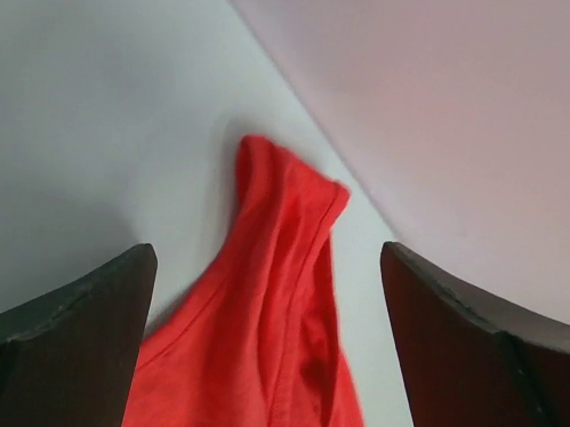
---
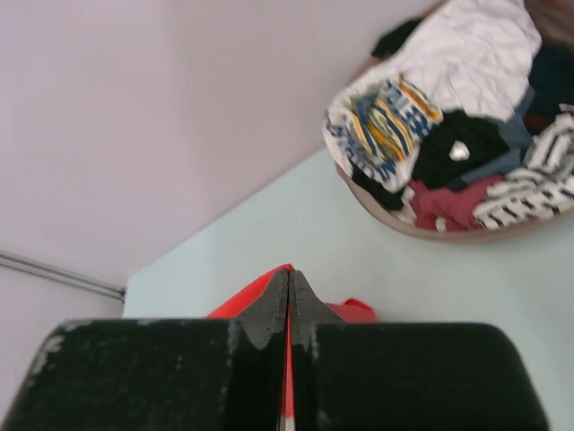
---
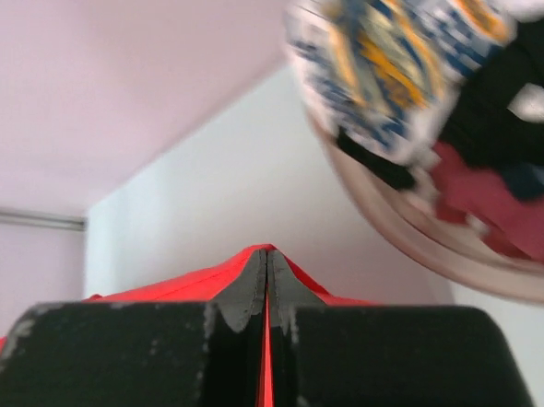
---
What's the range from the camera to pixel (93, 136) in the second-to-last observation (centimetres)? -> 66.2 centimeters
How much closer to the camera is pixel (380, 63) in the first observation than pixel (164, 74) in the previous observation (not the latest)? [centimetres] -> 41.6 centimeters
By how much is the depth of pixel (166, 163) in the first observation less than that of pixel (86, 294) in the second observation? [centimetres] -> 89.7 centimeters
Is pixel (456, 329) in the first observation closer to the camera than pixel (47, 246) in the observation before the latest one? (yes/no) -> yes
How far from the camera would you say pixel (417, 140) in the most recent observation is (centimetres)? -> 29.4 centimeters
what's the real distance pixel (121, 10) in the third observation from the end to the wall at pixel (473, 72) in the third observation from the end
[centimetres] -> 12.2 centimeters
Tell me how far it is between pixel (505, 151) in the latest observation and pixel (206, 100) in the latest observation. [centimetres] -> 47.8 centimeters
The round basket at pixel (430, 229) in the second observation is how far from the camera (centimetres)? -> 46.4 centimeters
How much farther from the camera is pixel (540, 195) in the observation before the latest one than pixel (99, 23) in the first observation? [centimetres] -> 20.7 centimeters
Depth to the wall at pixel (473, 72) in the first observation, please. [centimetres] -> 15.9 centimeters
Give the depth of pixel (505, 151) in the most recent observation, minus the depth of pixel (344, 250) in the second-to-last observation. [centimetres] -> -35.5 centimeters
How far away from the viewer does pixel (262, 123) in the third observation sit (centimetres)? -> 57.2 centimeters
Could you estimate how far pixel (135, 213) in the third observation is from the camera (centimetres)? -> 77.3 centimeters
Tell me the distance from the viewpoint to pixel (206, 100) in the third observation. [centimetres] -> 62.0 centimeters
